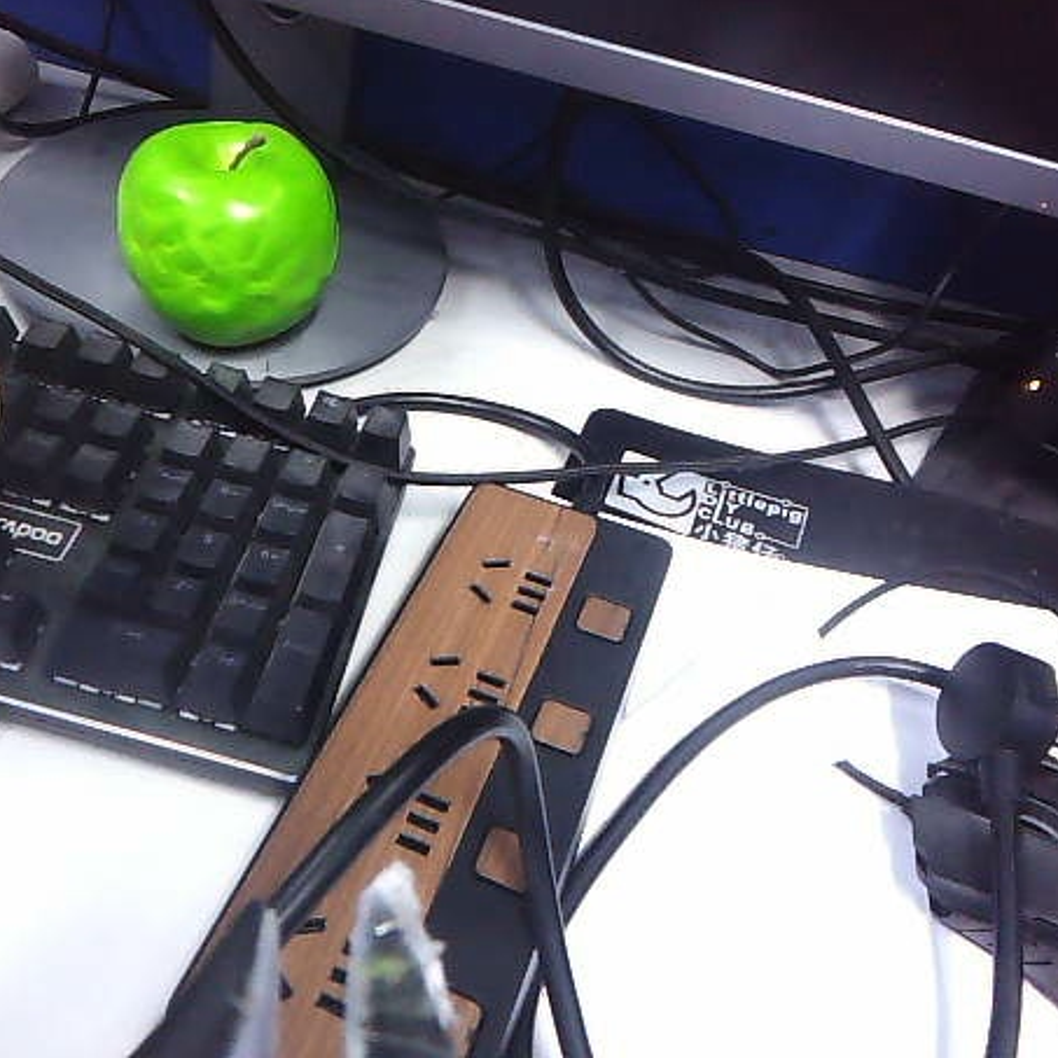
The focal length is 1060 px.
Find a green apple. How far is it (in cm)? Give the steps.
Pixel: (227, 227)
Endpoints: (227, 122), (227, 346)
Span in the image = 346 − 122 = 224 px
Actual span ≈ 8.1 cm
Depth = focal length × actual span ÷ span in the image = 1060 × 8.1 ÷ 224 = 38.3 cm
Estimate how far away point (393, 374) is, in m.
0.439
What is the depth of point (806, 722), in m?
0.343
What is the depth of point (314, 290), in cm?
39.6
